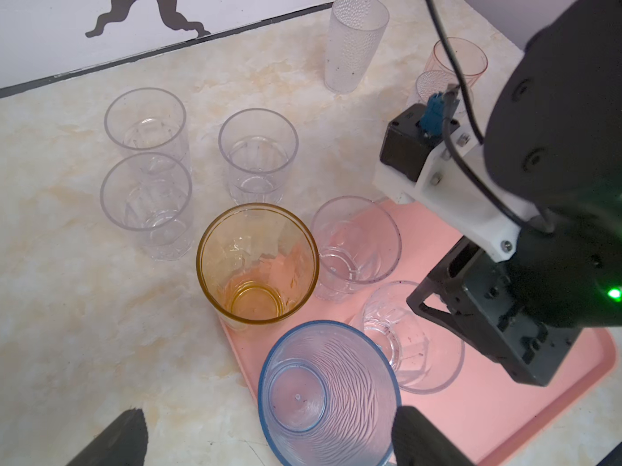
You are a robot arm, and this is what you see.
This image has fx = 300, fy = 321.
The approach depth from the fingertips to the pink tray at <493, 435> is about 12.6 centimetres.
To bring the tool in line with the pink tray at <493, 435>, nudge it right.
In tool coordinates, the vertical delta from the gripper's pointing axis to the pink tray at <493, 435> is 19.3 centimetres down.
